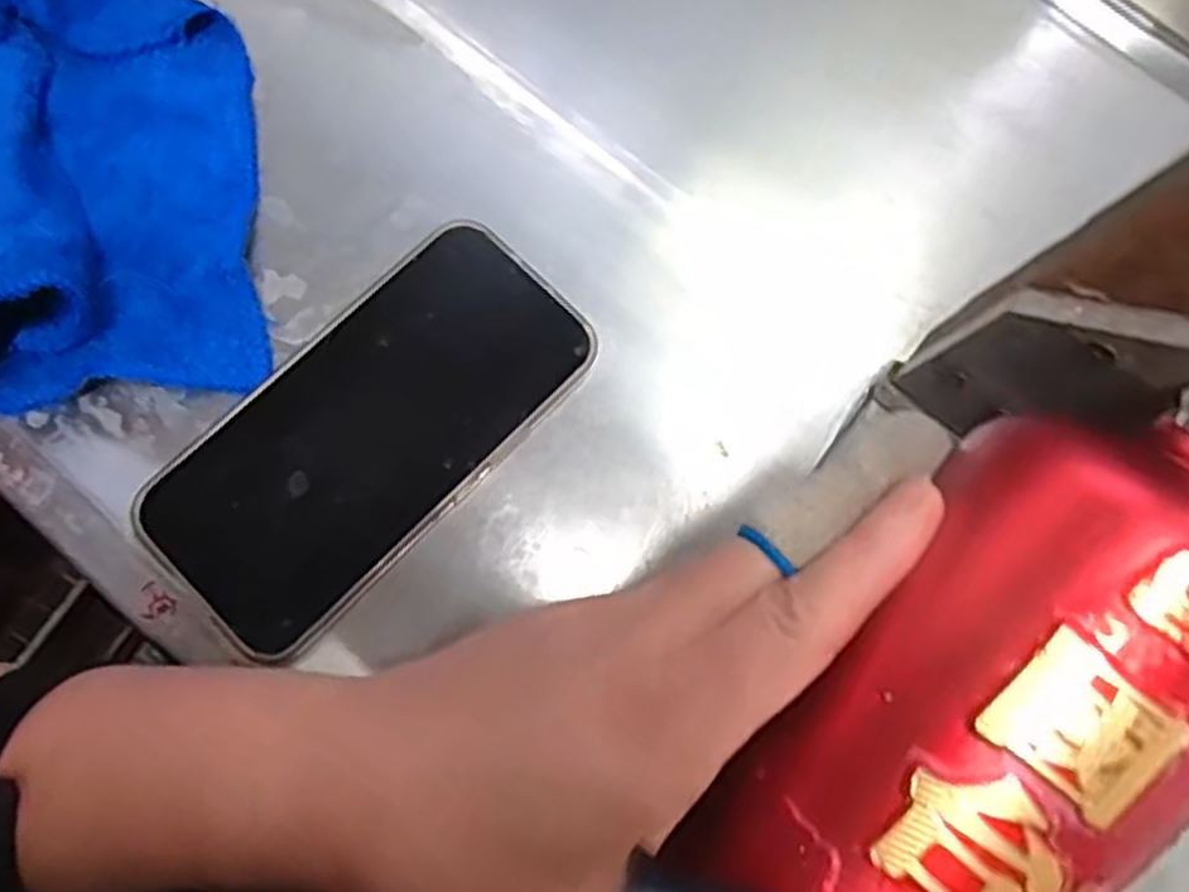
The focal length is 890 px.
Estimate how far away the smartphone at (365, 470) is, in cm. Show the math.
Opposite edges: (196, 593), (543, 280)
Actual size parallel to the image plane ≈ 15.9 cm
Size in pixels = √((543 − 196)² + (593 − 280)²) = 467 px
Distance = focal length × actual size / size in pixels = 890 × 15.9 / 467 = 30.3 cm
